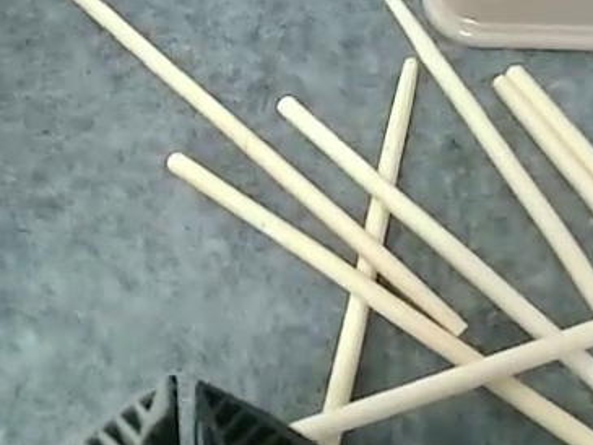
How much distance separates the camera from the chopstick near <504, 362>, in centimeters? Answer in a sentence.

The chopstick near <504, 362> has a depth from the camera of 17.8 cm.

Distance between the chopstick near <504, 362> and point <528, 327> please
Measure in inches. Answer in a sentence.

The direct distance between the chopstick near <504, 362> and point <528, 327> works out to 0.6 in.

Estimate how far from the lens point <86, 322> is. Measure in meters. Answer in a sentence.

Point <86, 322> appears at a camera distance of 0.194 m.

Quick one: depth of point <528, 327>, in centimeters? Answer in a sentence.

From the viewpoint of this photo, point <528, 327> is 18.9 cm away.

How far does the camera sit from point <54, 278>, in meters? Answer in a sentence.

Seen from the camera, point <54, 278> lies at a depth of 0.199 m.

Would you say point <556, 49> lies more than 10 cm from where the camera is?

Yep

